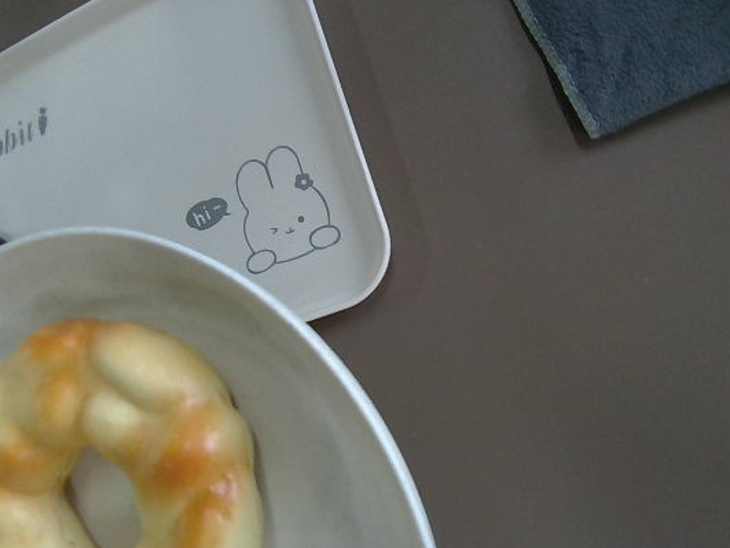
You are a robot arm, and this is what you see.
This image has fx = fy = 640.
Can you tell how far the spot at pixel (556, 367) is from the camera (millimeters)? 322 mm.
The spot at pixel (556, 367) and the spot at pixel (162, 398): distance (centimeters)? 21.4 cm.
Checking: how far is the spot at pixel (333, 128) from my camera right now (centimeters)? 35.3 cm.
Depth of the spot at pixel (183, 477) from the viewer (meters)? 0.167 m.
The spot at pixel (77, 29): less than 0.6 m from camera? Yes.
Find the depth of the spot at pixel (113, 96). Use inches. 16.1 in.
